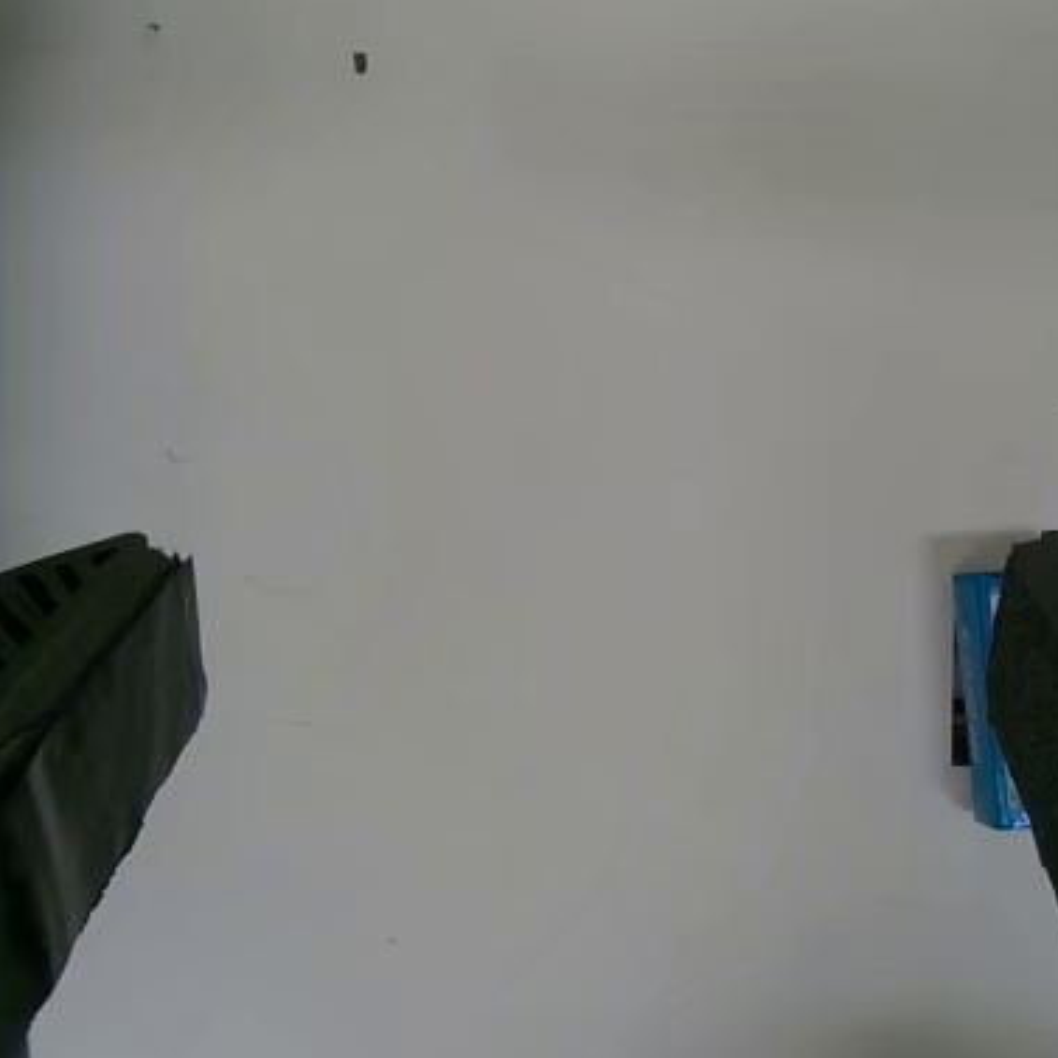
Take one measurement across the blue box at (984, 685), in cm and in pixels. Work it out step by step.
Real span ~ 7.7 cm
Opposite edges: (972, 576), (1002, 830)
Apparent span = sqrt((1002 - 972)**2 + (830 - 576)**2) = 256 px
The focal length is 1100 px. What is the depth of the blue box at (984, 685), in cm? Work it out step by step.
Distance from the camera = focal length * real span / apparent span = 1100 * 7.7 / 256 = 33.1 cm
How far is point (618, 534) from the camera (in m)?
0.333
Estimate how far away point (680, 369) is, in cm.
34.0
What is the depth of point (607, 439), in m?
0.334
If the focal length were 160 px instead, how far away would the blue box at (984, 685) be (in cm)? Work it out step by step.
Distance from the camera = focal length * real span / apparent span = 160 * 7.7 / 256 = 4.8 cm
